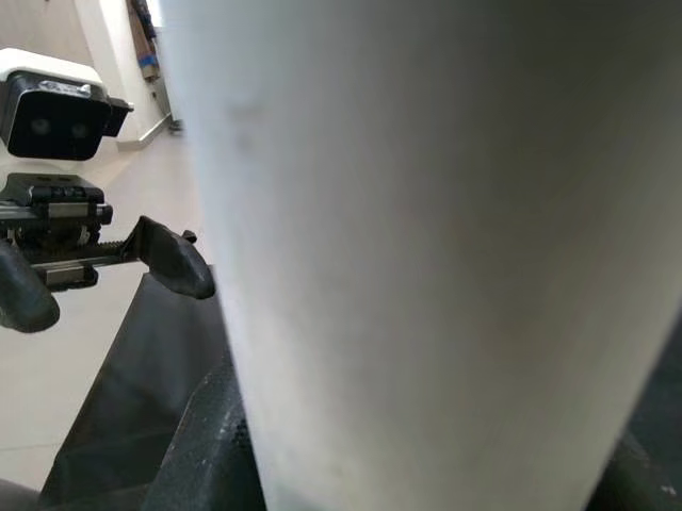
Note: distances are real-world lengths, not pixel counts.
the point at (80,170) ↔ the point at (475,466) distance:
0.264 m.
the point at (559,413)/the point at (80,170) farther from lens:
The point at (80,170).
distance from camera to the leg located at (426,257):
0.046 m.
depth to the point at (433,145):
0.041 m.
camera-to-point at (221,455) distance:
0.064 m.
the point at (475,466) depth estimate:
0.061 m.
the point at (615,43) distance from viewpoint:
0.037 m.
